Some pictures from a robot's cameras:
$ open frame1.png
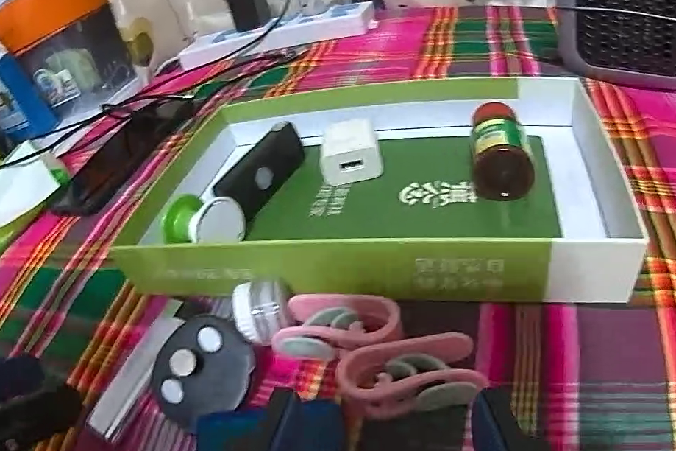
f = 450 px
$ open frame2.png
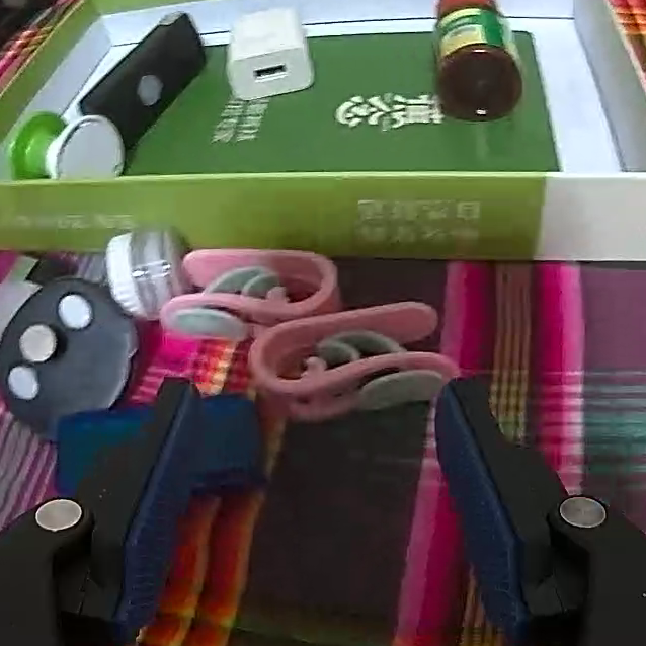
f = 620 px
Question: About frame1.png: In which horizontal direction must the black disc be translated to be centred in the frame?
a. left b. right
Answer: b

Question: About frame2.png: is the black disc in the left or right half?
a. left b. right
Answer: a

